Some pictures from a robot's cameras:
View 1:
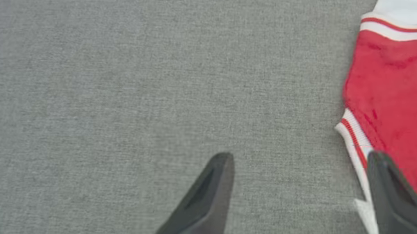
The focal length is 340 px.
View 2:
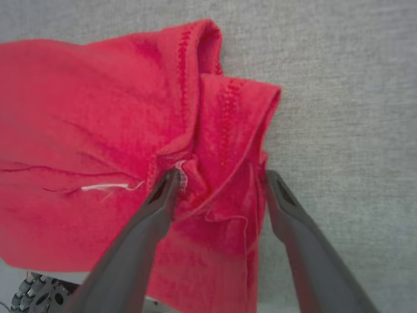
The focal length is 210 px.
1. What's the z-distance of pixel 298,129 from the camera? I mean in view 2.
Pixel 298,129 sits about 95 millimetres away.
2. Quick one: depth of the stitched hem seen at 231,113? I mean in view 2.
The stitched hem seen at 231,113 sits about 91 millimetres away.
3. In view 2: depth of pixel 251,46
It's about 97 millimetres away.
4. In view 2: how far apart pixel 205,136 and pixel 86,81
I'd say 73 millimetres.
